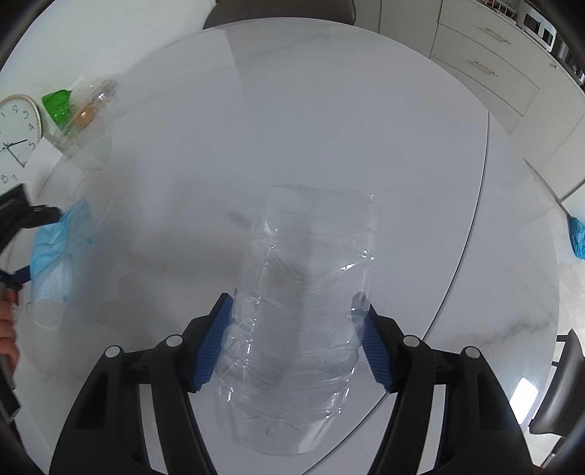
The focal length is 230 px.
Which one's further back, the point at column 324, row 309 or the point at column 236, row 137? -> the point at column 236, row 137
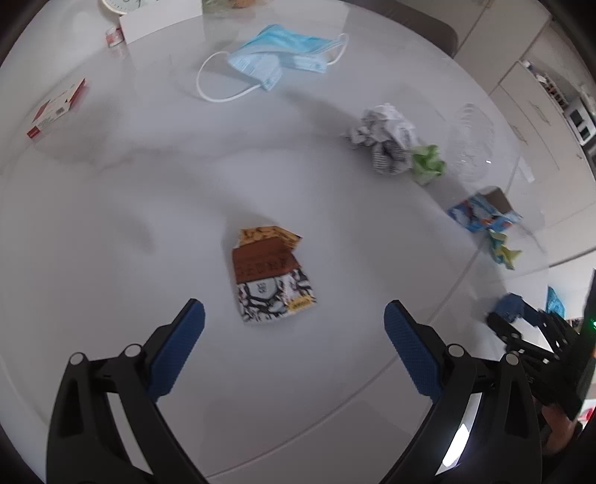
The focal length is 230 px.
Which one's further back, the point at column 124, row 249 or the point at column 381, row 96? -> the point at column 381, row 96
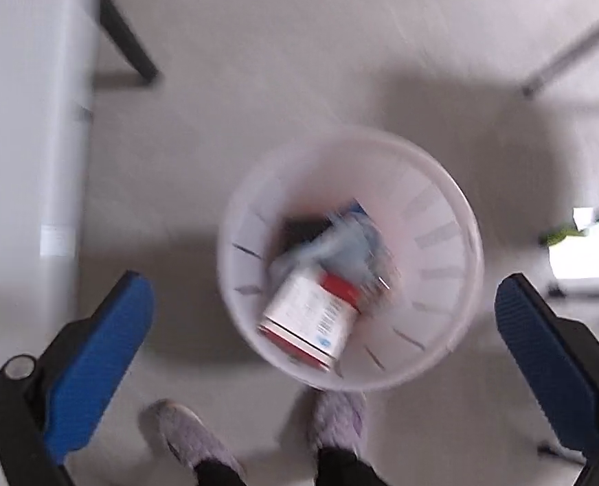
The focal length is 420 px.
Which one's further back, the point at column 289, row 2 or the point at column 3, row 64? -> the point at column 289, row 2
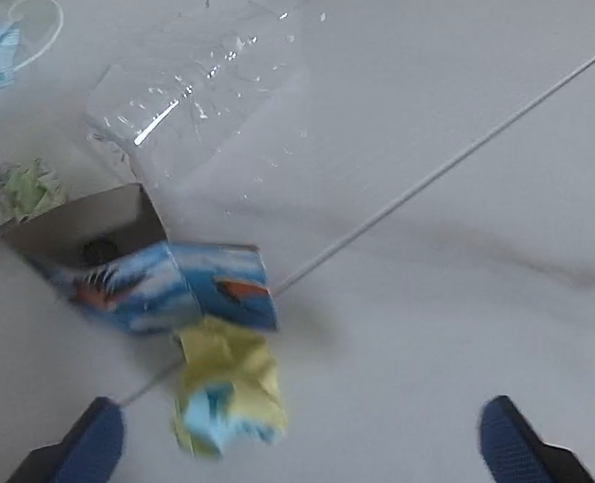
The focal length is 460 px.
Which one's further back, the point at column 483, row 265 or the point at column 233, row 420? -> the point at column 483, row 265
